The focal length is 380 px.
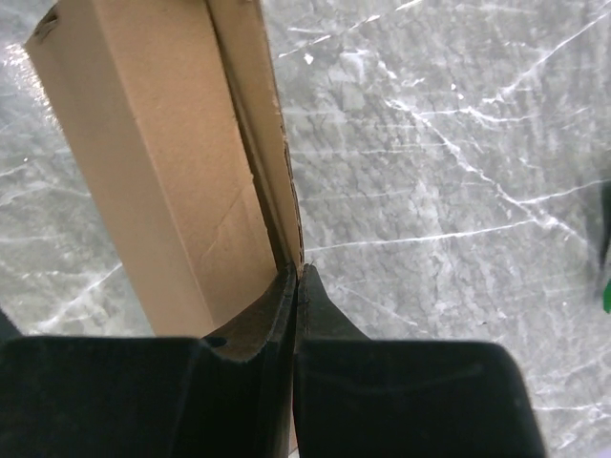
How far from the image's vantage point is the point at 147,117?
0.370 ft

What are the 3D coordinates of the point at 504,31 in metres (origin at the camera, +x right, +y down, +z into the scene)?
(0.155, -0.158, 0.299)

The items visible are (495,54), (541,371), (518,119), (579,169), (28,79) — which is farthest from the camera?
(541,371)

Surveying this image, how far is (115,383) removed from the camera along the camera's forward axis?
31 millimetres

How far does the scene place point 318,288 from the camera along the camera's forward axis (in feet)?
0.374

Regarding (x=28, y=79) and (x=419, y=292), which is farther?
(x=419, y=292)

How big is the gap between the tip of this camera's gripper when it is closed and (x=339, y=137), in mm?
158

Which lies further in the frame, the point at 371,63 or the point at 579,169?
the point at 579,169

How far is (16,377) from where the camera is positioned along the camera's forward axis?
0.104 feet

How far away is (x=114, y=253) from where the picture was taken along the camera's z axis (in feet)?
0.831

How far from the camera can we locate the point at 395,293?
1.086 feet

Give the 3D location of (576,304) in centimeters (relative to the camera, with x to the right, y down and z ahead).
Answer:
(29.0, 8.6, 40.8)

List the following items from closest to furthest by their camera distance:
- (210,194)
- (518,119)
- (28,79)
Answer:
(210,194) → (28,79) → (518,119)

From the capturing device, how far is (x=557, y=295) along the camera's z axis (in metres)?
0.396

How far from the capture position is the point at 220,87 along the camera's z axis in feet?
0.395

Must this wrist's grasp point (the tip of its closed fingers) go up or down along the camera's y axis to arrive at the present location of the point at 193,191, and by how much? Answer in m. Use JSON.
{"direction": "up", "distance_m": 0.030}

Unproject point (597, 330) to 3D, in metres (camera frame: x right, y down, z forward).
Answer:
(0.330, 0.120, 0.431)

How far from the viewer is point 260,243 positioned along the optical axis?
0.141 meters

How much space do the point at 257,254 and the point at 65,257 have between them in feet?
0.578

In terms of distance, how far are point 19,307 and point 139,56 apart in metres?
0.223

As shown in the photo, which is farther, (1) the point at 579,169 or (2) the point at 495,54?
(1) the point at 579,169

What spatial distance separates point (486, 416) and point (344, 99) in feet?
0.880

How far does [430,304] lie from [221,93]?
0.288 meters

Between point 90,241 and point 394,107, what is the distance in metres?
0.237

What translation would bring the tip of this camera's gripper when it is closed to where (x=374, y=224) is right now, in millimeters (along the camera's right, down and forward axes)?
(56, -20, 159)

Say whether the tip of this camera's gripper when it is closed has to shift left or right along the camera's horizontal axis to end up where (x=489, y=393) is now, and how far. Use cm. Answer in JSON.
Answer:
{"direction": "right", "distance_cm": 2.0}

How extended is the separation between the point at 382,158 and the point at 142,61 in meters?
0.215
